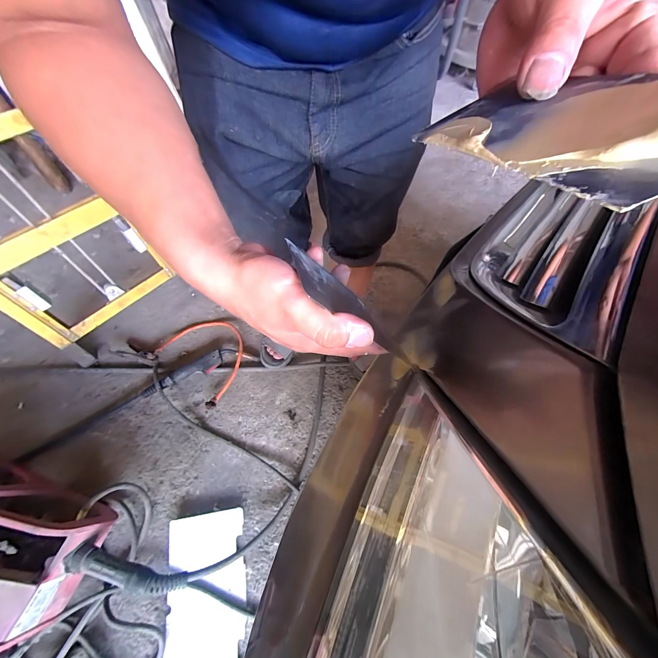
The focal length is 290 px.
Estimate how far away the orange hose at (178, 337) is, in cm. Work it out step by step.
Opposite edges: (161, 342), (219, 400)
Real size ≈ 26.3 cm
Size in the image = sqrt((219 - 161)^2 + (400 - 342)^2) = 82 px
Distance from the camera = focal length * real size / size in the image = 290 * 26.3 / 82 = 93.0 cm
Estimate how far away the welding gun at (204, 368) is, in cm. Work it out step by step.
Opposite edges: (160, 382), (248, 353)
Real size ≈ 29.0 cm
Size in the image = sqrt((248 - 160)^2 + (382 - 353)^2) = 93 px
Distance from the camera = focal length * real size / size in the image = 290 * 29.0 / 93 = 90.4 cm
